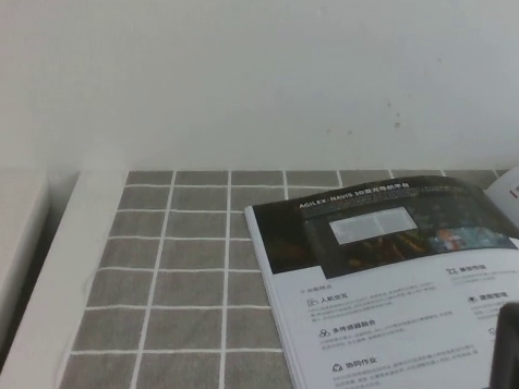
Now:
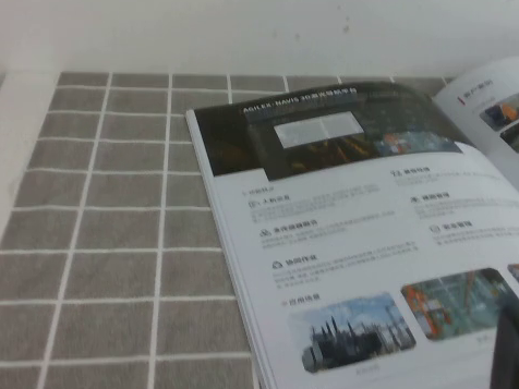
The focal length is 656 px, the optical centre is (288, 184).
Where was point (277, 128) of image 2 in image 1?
[332, 223]
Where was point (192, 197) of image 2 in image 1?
[252, 296]
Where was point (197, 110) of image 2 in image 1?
[256, 206]
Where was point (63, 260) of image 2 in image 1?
[133, 361]
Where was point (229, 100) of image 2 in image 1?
[285, 196]
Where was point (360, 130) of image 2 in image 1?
[414, 226]
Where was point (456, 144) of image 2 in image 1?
[510, 240]
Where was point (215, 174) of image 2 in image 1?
[274, 272]
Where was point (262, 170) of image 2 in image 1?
[319, 267]
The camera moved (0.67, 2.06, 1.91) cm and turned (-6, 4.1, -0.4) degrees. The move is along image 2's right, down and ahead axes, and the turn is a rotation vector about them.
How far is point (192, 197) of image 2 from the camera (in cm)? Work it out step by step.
In image 1: (252, 296)
Lens distortion: small
Corrected for the turn = (252, 296) rotated by (6, -4.1, 0.4) degrees = (205, 226)
Parallax in y = 226 - 197 = 29 px
Pixels from centre = 226 - 184 = 42 px
Depth = (focal length · move down - pixels from centre · move ahead) / parallax = (656 · 2.06 - 42 · 1.91) / 29 = (1351.36 - 80.22) / 29 = 1271.14 / 29 = 43.8 cm
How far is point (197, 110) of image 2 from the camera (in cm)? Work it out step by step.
In image 1: (256, 206)
Lens distortion: small
Corrected for the turn = (256, 206) rotated by (6, -4.1, 0.4) degrees = (209, 137)
Parallax in y = 137 - 110 = 27 px
Pixels from centre = 137 - 184 = -47 px
Depth = (focal length · move down - pixels from centre · move ahead) / parallax = (656 · 2.06 - (-47) · 1.91) / 27 = (1351.36 - (-89.77)) / 27 = 1441.13 / 27 = 53.4 cm
